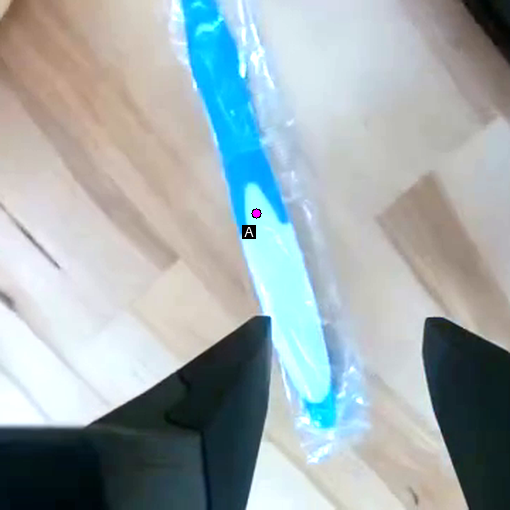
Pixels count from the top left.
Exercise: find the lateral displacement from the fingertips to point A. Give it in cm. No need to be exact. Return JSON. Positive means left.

{"left_cm": 2}

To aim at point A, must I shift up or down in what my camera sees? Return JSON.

{"answer": "up"}

